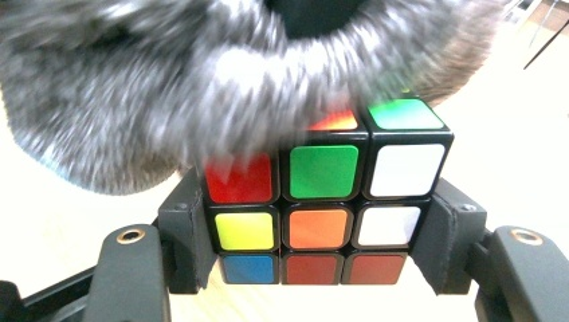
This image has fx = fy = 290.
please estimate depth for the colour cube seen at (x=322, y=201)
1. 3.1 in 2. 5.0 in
1. 3.1 in
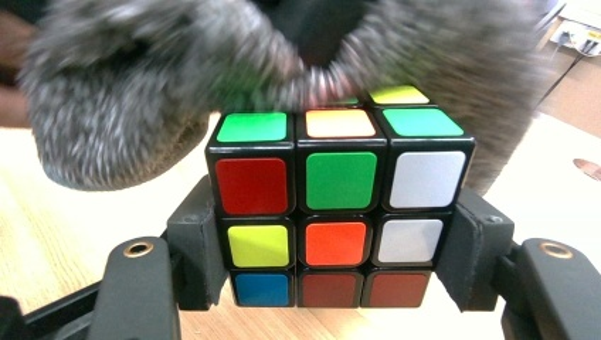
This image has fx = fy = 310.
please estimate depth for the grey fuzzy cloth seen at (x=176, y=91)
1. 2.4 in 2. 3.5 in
2. 3.5 in
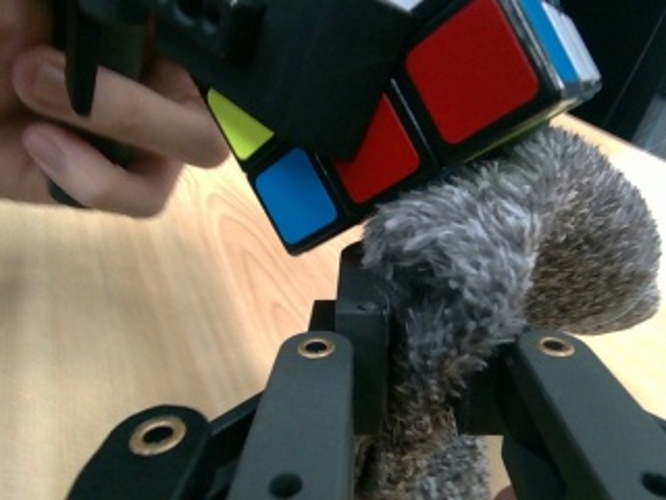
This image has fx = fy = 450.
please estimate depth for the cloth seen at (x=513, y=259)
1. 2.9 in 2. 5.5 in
1. 2.9 in
